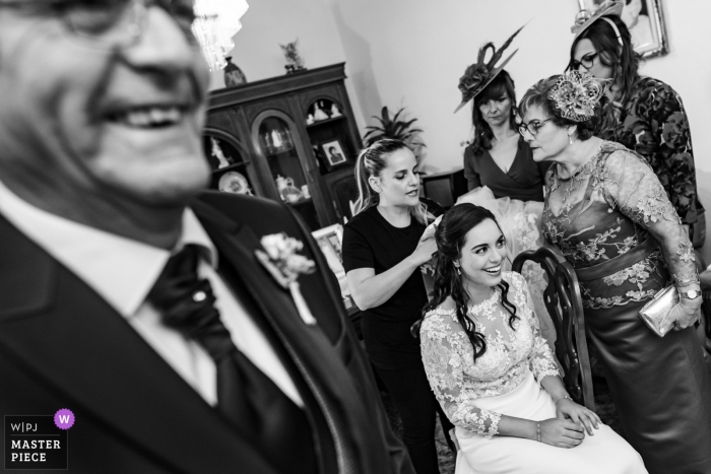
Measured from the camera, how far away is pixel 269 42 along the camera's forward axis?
466 cm

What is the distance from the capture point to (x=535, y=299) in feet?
6.95

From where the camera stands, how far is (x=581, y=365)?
1608mm

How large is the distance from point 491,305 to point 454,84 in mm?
2807

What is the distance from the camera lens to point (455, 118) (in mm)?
4242

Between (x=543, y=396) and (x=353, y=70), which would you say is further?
(x=353, y=70)

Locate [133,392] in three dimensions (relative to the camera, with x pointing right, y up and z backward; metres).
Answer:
(-0.16, -0.11, -0.35)

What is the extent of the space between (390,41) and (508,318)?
348 centimetres

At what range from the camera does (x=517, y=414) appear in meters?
1.68

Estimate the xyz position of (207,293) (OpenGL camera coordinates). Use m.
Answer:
(-0.12, -0.05, -0.41)

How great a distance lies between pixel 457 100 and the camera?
418 cm

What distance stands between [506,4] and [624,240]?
2389 mm

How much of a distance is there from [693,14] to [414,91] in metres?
2.29

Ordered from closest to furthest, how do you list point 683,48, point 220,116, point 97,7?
1. point 97,7
2. point 683,48
3. point 220,116

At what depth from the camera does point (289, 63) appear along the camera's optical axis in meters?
4.58

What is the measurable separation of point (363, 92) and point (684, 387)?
13.3 feet

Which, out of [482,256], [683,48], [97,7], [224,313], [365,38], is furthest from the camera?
[365,38]

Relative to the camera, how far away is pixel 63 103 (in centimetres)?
30

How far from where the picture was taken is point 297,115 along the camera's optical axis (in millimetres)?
4367

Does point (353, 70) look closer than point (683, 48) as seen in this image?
No

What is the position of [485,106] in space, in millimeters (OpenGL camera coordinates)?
(629, 636, -2398)

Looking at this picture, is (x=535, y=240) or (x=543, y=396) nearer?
(x=543, y=396)

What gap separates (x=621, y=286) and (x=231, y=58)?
11.8ft
